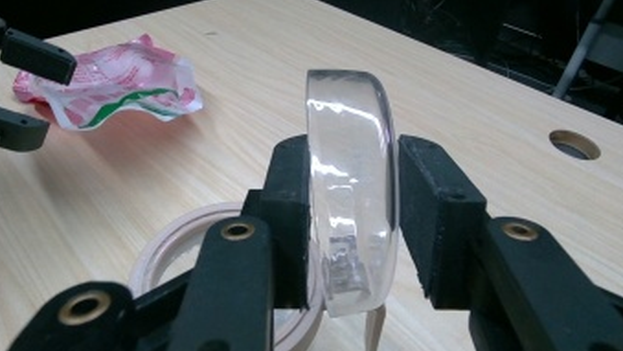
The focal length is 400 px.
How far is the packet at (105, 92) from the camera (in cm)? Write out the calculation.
Physical size ~ 12.8 cm
Edge pixels: (51, 109), (192, 66)
Size in the image = sqrt((192 - 51)**2 + (109 - 66)**2) = 147 px
Depth = focal length * physical size / size in the image = 400 * 12.8 / 147 = 34.8 cm
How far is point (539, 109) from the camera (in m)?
0.46
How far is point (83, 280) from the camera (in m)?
0.25
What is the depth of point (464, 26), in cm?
193.7
